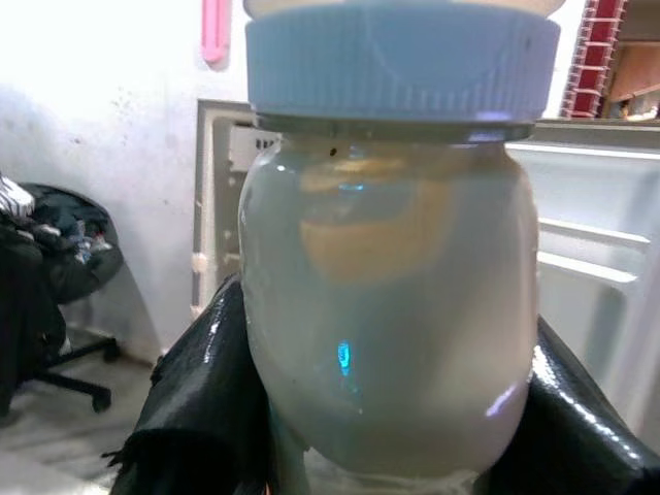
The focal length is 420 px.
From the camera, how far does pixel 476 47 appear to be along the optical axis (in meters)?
0.060

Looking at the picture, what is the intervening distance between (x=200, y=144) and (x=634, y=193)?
728 millimetres

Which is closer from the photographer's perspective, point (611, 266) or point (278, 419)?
point (278, 419)

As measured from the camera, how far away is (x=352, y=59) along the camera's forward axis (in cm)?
6.2

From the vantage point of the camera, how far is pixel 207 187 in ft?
2.892

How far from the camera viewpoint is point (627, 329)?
45.1 cm

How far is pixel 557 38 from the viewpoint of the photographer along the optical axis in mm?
67

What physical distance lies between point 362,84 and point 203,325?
46 millimetres

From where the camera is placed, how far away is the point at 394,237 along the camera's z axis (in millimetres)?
64

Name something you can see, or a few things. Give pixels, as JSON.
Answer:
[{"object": "clear jar", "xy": [388, 299]}]

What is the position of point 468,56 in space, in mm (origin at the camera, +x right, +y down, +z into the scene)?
(20, -27, 61)

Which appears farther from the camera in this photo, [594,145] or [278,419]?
[594,145]

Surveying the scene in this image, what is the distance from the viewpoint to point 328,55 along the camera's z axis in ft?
0.209

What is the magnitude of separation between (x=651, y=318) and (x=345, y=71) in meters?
0.506

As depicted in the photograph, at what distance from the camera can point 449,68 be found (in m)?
0.061

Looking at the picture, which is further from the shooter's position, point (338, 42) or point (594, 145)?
point (594, 145)

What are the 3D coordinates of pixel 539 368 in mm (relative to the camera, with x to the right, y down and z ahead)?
(32, 19, 63)
